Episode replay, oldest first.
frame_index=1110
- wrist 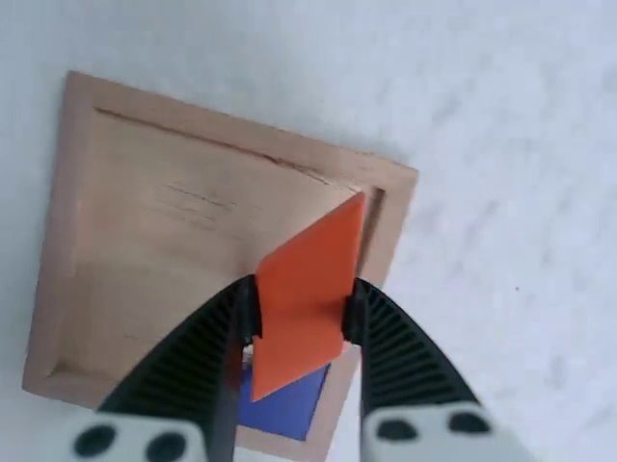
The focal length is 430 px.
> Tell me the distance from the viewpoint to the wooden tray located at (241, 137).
~0.150 m
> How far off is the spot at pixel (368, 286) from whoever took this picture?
~0.124 m
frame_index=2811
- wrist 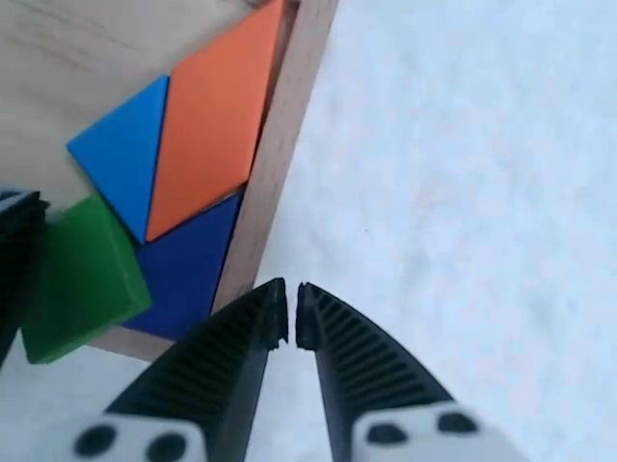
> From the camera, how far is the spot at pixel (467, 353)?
~0.143 m
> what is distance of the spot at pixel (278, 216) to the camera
~0.133 m
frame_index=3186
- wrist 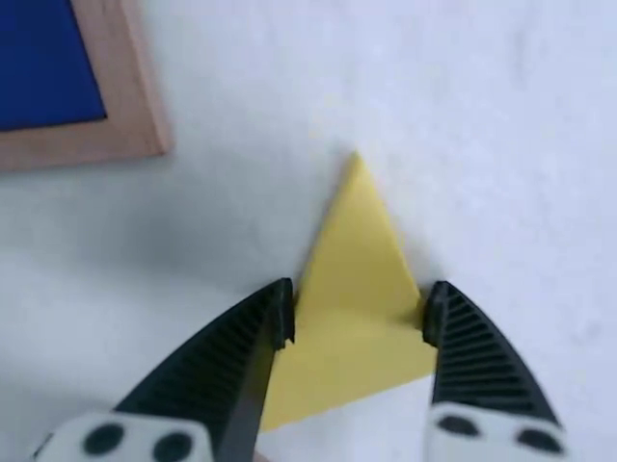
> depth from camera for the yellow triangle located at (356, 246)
~0.111 m
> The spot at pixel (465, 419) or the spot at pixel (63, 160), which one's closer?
the spot at pixel (465, 419)
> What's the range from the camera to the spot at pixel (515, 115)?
~0.095 m
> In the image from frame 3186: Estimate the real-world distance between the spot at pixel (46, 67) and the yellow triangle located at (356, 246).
~0.078 m
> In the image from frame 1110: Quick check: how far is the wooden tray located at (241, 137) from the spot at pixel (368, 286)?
~0.068 m
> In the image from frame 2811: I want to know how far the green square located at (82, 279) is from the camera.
~0.118 m
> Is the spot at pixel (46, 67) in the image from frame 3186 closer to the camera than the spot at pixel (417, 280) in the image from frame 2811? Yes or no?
yes
